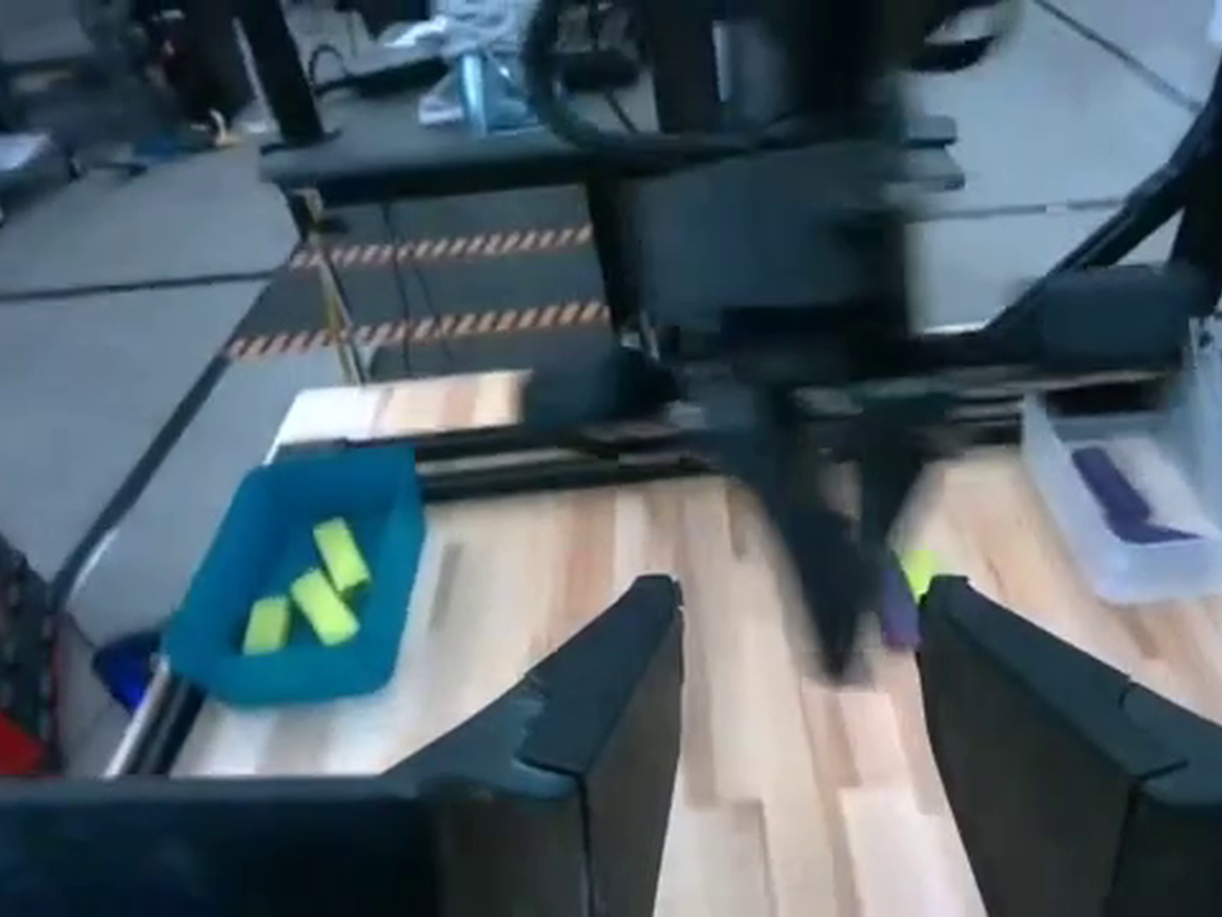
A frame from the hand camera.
The z-distance from the camera to the yellow-green block located at column 332, row 536 is 0.63 metres.
The blue tray located at column 355, row 485 is approximately 0.14 metres in width.
